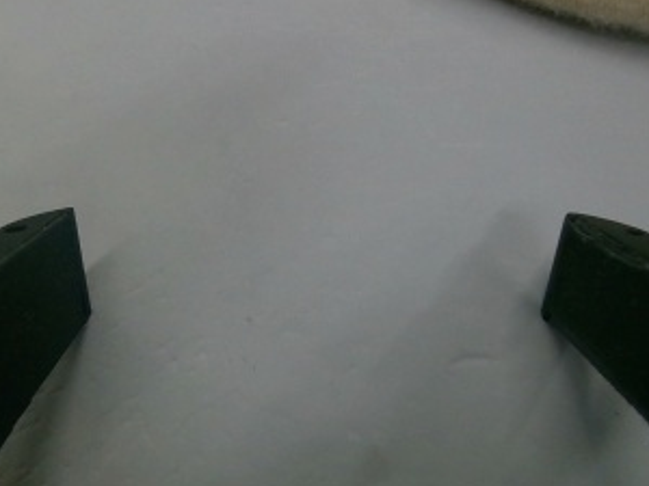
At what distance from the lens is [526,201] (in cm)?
11.3

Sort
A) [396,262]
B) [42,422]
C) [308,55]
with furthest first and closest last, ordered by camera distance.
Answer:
1. [308,55]
2. [396,262]
3. [42,422]

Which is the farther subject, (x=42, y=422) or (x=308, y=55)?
(x=308, y=55)

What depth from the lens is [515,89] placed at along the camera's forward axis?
128 mm

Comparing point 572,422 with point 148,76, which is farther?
point 148,76

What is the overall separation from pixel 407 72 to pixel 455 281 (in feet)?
0.193

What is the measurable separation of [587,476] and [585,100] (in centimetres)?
9.1

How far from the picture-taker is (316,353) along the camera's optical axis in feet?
0.309

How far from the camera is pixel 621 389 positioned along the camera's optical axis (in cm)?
7.5

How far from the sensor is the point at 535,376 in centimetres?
9.7

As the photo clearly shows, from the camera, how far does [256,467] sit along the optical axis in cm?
8.5

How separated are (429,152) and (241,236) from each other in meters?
0.050

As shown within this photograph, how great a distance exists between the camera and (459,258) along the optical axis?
0.106 metres

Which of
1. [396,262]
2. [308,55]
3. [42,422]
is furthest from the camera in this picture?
[308,55]

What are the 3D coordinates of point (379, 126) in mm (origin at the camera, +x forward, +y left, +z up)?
(118, -14, 29)

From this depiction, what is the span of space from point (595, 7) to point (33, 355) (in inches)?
6.21

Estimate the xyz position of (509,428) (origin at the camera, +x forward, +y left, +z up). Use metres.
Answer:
(0.092, -0.035, -0.035)

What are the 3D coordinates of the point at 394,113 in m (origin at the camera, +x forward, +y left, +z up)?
(0.121, -0.018, 0.033)

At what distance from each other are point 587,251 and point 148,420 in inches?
3.23

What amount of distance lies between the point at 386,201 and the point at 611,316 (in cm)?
5.0

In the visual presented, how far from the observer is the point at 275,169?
0.362ft

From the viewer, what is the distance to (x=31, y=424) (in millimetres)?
83

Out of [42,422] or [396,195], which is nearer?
[42,422]
